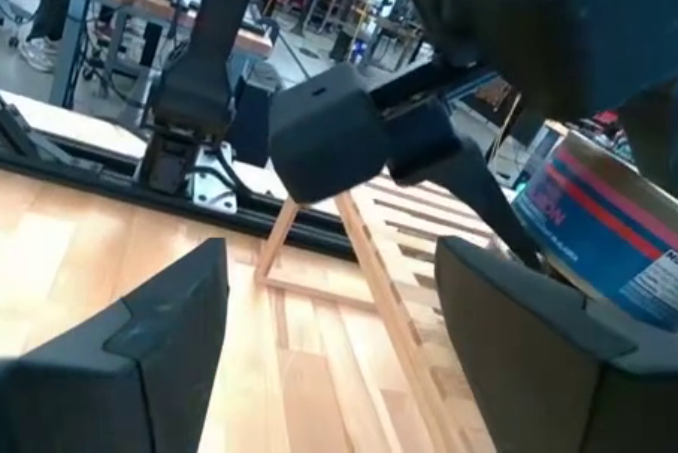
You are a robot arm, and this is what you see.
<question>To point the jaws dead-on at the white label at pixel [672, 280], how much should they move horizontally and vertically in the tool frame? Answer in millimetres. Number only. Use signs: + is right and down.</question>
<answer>124, 34</answer>
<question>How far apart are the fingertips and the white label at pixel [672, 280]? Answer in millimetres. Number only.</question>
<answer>137</answer>
